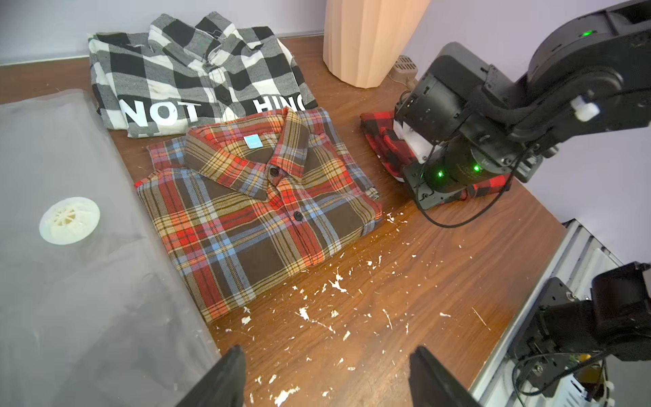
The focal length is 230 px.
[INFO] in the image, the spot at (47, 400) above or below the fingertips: below
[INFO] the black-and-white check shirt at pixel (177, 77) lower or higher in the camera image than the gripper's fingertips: higher
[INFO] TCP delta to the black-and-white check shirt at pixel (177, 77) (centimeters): left by 21.7, then up by 10.9, then forward by 32.3
